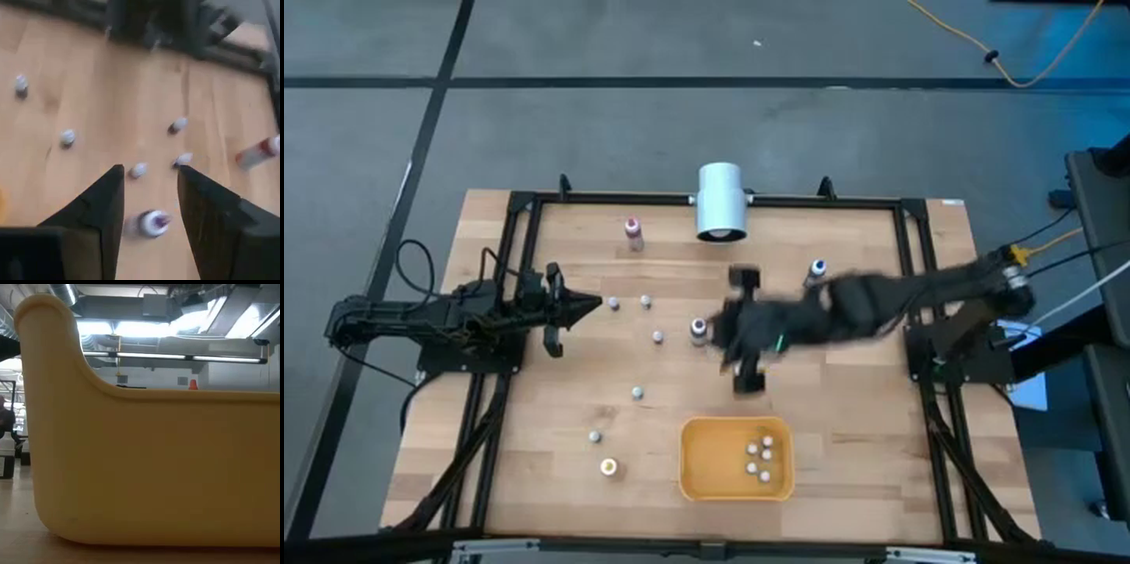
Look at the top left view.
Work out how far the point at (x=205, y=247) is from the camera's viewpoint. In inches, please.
3.0 inches
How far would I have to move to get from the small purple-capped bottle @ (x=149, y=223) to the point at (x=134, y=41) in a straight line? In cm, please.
39.8 centimetres
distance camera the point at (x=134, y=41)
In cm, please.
54.9 centimetres
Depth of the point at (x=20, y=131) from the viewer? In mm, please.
383 millimetres
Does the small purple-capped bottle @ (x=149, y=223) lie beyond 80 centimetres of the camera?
no
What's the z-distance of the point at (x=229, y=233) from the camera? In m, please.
0.062 metres
